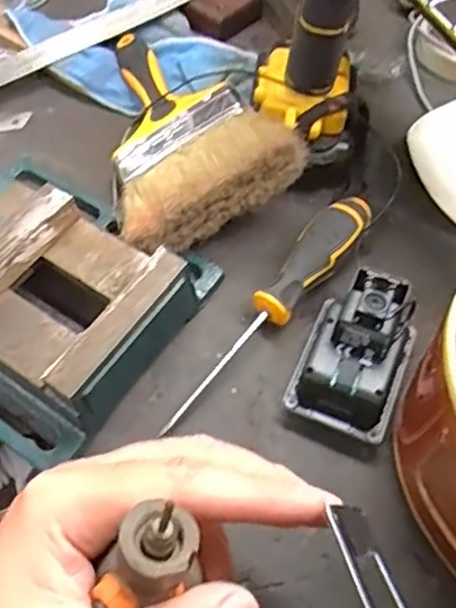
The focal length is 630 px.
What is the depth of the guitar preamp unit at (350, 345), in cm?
34.0
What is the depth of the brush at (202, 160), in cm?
43.7
